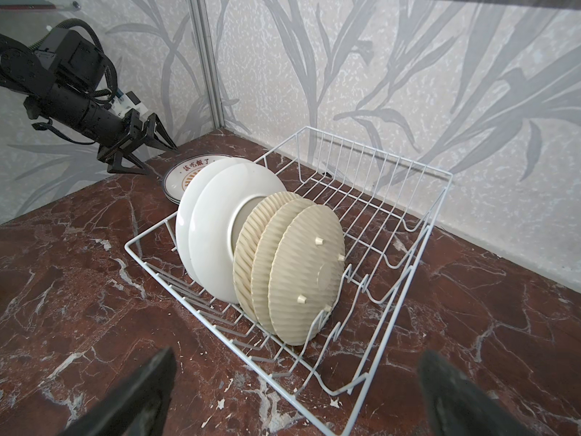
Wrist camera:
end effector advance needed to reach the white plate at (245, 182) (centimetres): 27
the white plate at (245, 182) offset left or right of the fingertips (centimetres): left 7
